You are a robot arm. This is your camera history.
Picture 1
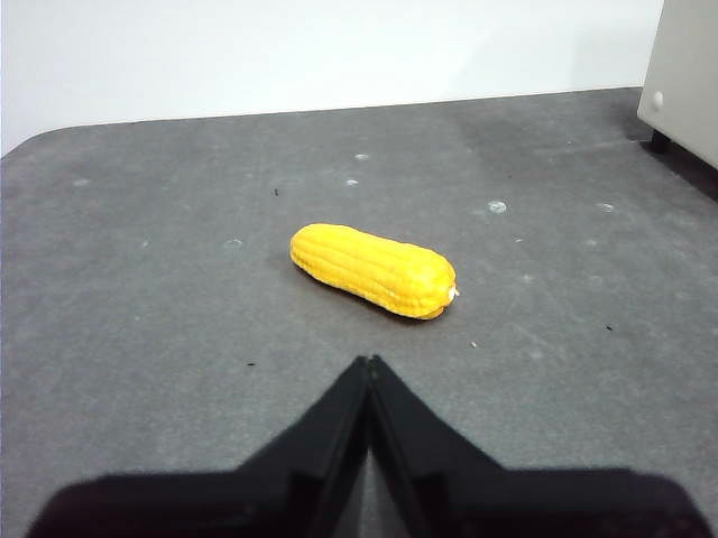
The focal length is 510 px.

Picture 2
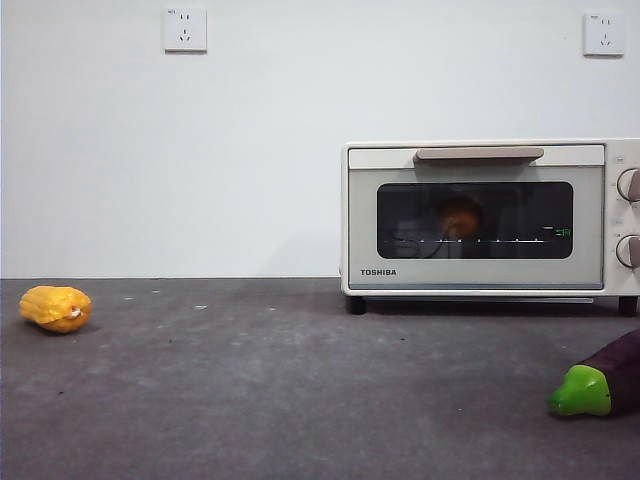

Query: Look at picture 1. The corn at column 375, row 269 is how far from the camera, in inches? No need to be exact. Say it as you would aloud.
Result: thirteen inches
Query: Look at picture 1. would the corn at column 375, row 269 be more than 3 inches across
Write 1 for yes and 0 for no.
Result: 0
